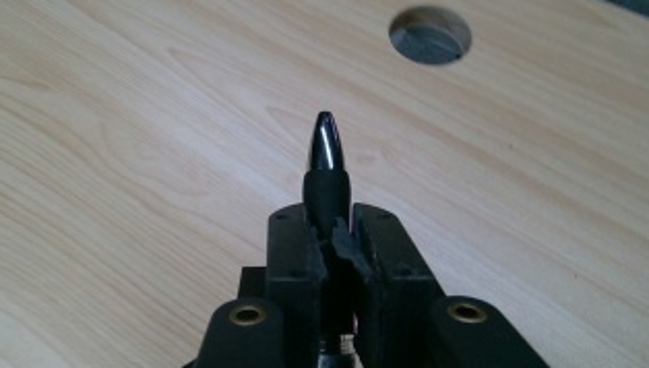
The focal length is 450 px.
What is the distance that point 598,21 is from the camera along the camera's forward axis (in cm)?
29.4

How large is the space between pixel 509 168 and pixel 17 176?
0.846ft

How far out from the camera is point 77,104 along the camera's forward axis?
0.815 feet

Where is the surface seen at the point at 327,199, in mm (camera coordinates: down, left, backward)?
(4, -1, -111)

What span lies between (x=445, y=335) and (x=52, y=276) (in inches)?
7.87

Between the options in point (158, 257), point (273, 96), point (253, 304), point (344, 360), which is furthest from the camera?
point (273, 96)

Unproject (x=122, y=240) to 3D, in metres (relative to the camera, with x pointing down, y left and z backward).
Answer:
(0.028, 0.098, -0.211)

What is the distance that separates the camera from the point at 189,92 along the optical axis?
0.839 feet

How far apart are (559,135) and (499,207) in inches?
2.32

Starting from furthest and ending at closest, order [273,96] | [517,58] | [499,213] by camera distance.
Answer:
[517,58] → [273,96] → [499,213]

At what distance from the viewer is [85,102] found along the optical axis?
0.25 meters

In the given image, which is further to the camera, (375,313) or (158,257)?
(158,257)

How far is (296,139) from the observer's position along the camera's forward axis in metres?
0.24

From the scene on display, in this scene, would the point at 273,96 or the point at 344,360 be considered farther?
the point at 273,96

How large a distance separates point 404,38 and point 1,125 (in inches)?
9.51

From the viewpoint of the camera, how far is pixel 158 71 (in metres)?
0.26

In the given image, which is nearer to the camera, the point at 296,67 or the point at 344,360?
the point at 344,360

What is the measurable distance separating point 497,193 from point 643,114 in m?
0.10

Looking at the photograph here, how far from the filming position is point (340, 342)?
0.09 metres

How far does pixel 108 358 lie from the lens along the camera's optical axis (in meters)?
0.18

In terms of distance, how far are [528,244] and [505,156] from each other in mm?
50

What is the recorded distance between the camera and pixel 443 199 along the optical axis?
0.756ft

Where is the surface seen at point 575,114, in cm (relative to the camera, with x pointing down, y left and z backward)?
(-3.8, -13.8, -26.0)
